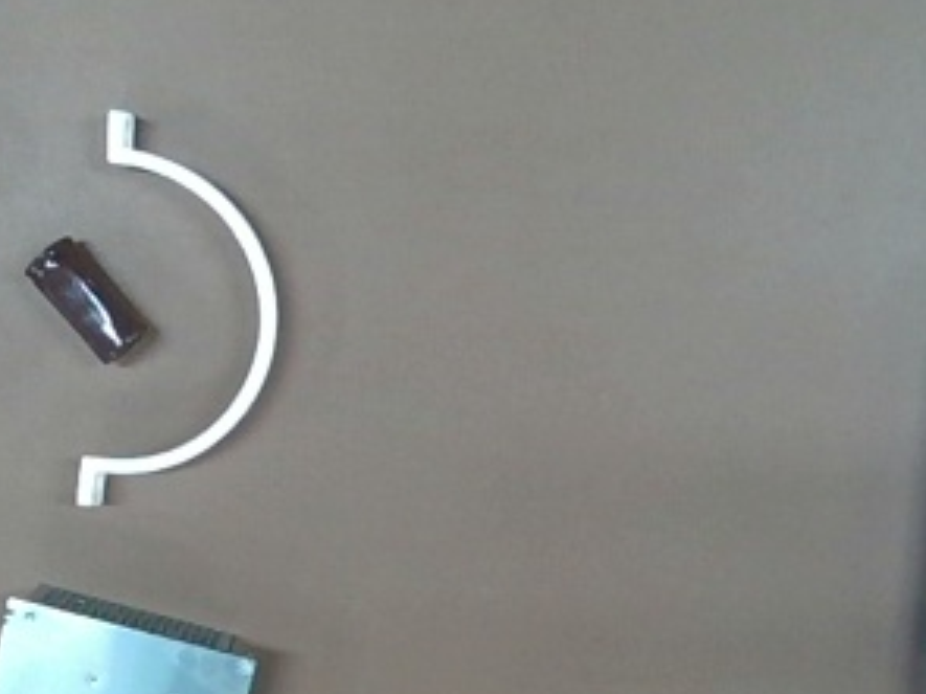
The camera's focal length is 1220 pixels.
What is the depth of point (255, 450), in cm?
64.1
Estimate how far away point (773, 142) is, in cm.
61.6
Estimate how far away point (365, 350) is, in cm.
63.2
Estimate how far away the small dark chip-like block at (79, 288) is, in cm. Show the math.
Physical span: about 6.1 cm
Endpoints: (48, 251), (130, 347)
Apparent span = sqrt((130 - 48)^2 + (347 - 251)^2) = 126 px
Distance from the camera = focal length * physical span / apparent span = 1220 * 6.1 / 126 = 59.1 cm
